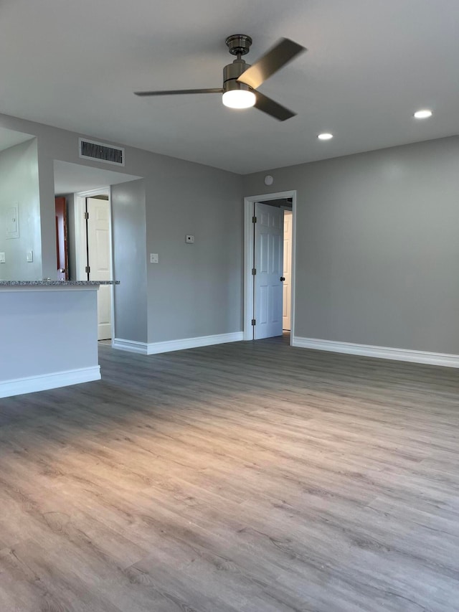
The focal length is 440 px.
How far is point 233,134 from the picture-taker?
4668mm

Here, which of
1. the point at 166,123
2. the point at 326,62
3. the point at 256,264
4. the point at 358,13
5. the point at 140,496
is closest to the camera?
the point at 140,496

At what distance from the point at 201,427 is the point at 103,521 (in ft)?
3.78

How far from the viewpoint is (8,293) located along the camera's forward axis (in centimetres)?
361

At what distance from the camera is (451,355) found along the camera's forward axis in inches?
191

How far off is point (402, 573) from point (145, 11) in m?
2.98

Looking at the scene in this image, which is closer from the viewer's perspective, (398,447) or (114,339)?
(398,447)

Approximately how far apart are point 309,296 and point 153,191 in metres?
2.50

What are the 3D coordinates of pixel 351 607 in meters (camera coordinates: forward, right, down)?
(1.35, 0.38, 0.93)

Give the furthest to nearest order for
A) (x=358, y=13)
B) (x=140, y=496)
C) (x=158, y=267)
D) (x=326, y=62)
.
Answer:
(x=158, y=267)
(x=326, y=62)
(x=358, y=13)
(x=140, y=496)

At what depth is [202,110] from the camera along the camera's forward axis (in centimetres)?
392

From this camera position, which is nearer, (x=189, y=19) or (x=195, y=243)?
(x=189, y=19)

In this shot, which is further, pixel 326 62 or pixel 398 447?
pixel 326 62

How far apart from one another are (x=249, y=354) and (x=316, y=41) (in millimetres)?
3632

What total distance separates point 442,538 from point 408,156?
4448mm

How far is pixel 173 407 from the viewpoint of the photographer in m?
3.38

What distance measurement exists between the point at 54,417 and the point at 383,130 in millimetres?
4130

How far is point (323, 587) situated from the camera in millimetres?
1438

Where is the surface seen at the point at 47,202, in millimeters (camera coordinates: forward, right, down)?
(4434, -1850, -1051)

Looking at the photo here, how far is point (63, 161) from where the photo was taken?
15.0ft

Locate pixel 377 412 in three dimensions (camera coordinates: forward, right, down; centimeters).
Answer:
(325, 110, 79)

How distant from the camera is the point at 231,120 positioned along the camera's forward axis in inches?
165

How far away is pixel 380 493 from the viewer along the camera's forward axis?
6.75 feet
